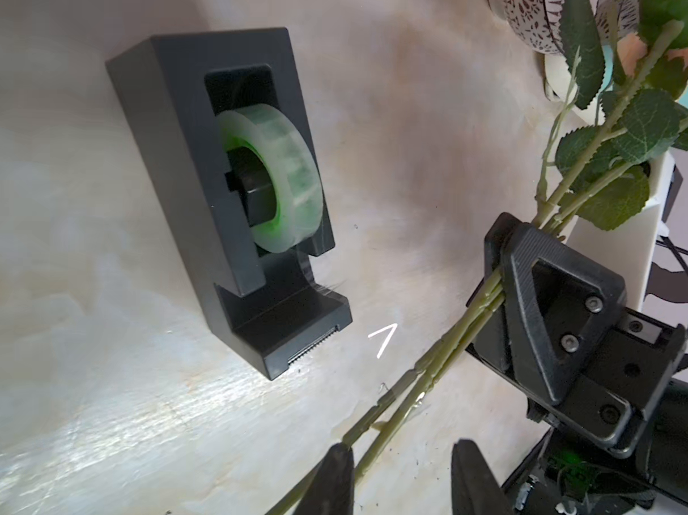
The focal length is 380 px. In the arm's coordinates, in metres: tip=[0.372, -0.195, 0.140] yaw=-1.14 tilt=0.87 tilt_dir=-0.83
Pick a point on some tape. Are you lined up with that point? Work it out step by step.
Tape: pixel (275, 179)
Where the gripper would land if it went straight down: (247, 364)
Offset right in the picture ≈ 0.007 m
Offset up in the picture ≈ 0.065 m
Picture right, in the arm's axes = (cos(yaw), sin(yaw)) = (cos(-1.14), sin(-1.14)) = (0.418, -0.909)
Picture up, in the arm's axes = (-sin(yaw), cos(yaw)) = (0.909, 0.418)
Move = offset right · picture right + offset up · picture up = 0.007 · (0.418, -0.909) + 0.065 · (0.909, 0.418) = (0.062, 0.021) m
Goal = tip + move = (0.372, -0.195) + (0.062, 0.021) = (0.434, -0.174) m
Length of the move = √(0.062² + 0.021²) = 0.065 m
Lined up (within 0.02 m)? 0.065 ≥ 0.02, so no
